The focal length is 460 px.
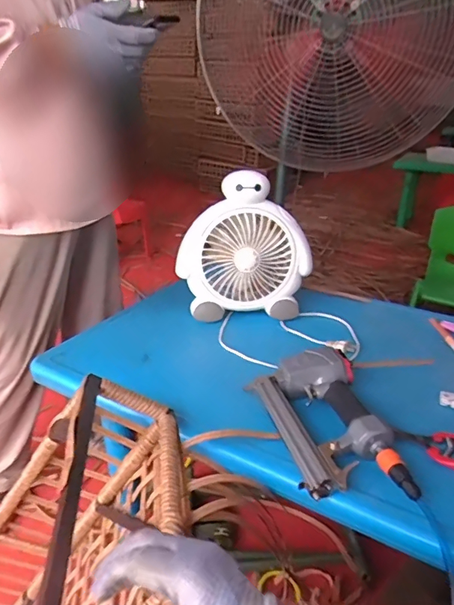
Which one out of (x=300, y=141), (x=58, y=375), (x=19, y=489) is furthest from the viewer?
(x=300, y=141)

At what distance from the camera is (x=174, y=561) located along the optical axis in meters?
0.32

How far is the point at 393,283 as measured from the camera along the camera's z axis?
2197 mm

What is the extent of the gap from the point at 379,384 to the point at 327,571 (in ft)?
1.60

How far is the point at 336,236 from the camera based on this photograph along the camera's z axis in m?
2.89

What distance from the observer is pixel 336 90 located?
49.59 inches

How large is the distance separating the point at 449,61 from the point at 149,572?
4.655ft

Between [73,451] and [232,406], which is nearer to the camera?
[73,451]

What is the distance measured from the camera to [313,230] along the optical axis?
2.90 m

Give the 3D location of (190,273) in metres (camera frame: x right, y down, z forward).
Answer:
(-0.072, -0.057, 0.918)

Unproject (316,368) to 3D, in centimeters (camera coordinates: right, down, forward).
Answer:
(13.5, 10.0, 69.8)

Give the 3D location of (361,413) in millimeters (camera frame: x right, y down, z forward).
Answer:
(185, 153, 639)

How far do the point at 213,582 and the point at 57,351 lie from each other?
23.25 inches

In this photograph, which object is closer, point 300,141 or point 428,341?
point 428,341

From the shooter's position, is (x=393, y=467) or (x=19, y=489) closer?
(x=393, y=467)

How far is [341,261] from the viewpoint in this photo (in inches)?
94.34

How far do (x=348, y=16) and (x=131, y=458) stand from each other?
118.4 centimetres

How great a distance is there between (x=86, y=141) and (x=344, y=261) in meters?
1.81

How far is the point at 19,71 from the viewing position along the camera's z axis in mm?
680

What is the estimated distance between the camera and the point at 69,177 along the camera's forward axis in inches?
31.97

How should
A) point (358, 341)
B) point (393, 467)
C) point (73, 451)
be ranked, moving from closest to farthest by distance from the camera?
point (73, 451) < point (393, 467) < point (358, 341)

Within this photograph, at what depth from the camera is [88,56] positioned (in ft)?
2.32

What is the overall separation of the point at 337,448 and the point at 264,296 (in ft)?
1.35
